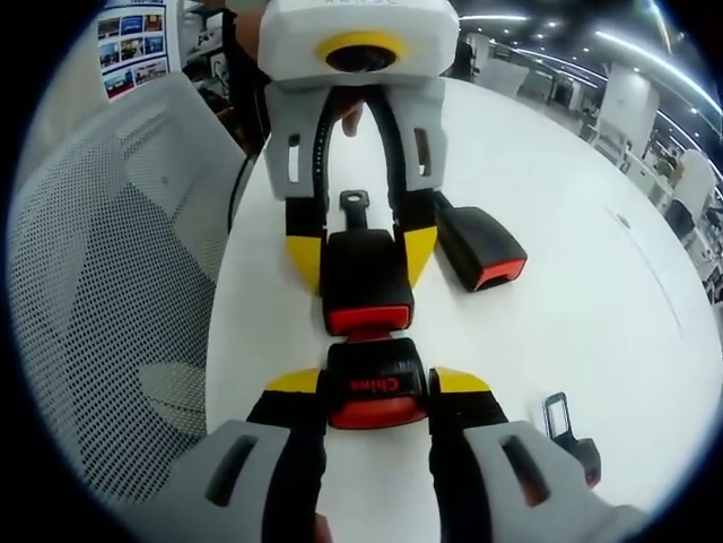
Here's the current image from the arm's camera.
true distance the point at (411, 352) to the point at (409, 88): 14 cm
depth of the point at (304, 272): 14 cm
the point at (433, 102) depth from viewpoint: 10 cm
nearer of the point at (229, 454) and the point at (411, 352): The point at (229, 454)
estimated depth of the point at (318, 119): 10 cm
